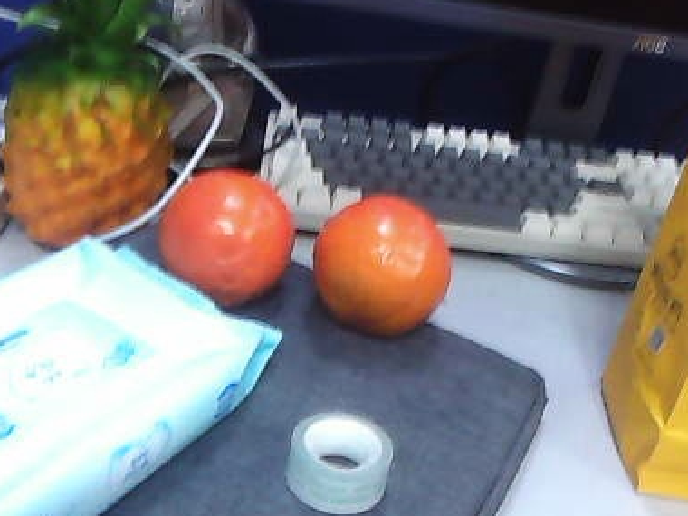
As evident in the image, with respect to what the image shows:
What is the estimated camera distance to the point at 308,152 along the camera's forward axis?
2.077 ft

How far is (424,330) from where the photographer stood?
48.5 centimetres

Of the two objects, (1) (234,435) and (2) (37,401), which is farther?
(1) (234,435)

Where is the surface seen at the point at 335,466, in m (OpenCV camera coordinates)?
(-0.003, 0.089, 0.359)

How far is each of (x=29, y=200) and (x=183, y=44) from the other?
0.482ft

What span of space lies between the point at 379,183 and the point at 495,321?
5.57 inches

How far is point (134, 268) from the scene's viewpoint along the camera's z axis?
0.425m

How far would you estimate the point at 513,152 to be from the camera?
679 mm

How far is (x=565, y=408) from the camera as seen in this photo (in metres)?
0.483

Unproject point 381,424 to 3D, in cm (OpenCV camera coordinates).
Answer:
(1.9, 8.3, 41.5)

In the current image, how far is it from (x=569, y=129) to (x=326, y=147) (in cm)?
22.2

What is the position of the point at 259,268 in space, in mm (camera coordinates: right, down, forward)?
(-46, 6, 456)

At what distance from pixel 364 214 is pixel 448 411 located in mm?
115

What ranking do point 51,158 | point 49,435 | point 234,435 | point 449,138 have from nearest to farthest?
point 49,435 < point 234,435 < point 51,158 < point 449,138

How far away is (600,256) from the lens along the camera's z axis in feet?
1.962

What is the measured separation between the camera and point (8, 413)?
326mm

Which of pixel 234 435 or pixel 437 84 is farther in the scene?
pixel 437 84

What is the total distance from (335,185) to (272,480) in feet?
0.916

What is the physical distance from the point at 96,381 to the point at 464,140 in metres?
0.419

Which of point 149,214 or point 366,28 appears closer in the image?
point 149,214

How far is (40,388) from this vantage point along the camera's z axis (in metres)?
0.340

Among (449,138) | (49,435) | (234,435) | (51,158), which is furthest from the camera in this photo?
(449,138)

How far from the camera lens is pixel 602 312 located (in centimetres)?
57.5
